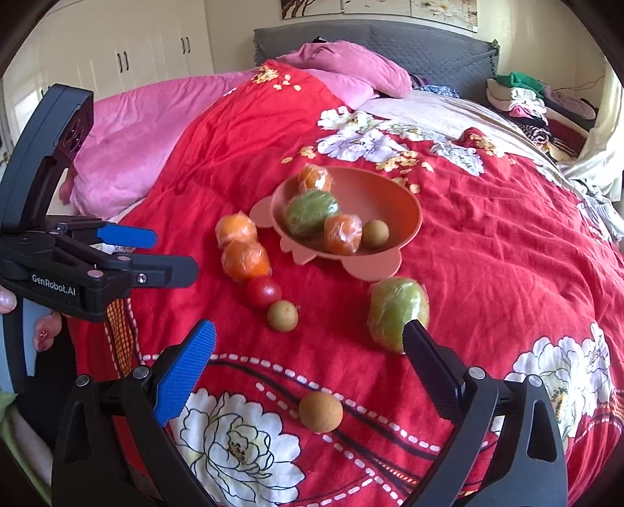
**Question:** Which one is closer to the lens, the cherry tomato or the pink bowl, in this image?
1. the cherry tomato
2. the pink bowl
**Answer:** 1

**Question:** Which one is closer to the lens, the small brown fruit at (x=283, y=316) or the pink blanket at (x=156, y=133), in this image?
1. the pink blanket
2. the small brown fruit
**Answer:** 2

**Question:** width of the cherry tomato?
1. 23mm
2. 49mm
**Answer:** 1

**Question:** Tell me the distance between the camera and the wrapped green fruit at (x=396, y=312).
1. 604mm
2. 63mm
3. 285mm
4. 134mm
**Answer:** 4

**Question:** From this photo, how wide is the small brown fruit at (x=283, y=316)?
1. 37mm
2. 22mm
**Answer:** 2

